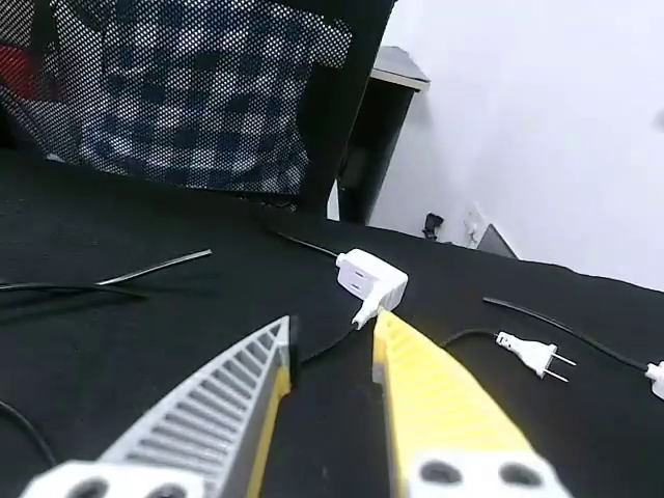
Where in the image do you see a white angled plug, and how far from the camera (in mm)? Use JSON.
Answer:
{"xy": [369, 279], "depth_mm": 335}

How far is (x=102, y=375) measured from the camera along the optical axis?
0.24 m

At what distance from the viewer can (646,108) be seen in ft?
3.15

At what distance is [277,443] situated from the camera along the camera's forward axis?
22.9cm

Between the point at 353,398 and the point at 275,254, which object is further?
the point at 275,254

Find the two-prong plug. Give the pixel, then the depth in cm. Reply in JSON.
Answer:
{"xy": [534, 355], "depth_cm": 32.5}

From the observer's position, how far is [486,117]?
1565mm

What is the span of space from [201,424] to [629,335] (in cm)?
42.1

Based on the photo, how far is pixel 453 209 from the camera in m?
1.72

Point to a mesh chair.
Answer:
(176, 93)

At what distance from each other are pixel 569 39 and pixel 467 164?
0.51 m

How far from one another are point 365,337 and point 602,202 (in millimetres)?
945

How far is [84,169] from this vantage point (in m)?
0.41

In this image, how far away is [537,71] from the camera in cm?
132.6

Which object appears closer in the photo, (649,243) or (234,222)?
(234,222)

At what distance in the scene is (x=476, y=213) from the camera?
1.56m

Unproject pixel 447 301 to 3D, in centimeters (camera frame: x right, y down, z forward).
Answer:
(10.0, 4.6, 37.3)

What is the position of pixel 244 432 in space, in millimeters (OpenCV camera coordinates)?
(-14, 35, 87)

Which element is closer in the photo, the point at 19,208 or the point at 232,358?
the point at 232,358

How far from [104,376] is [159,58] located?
0.959 ft
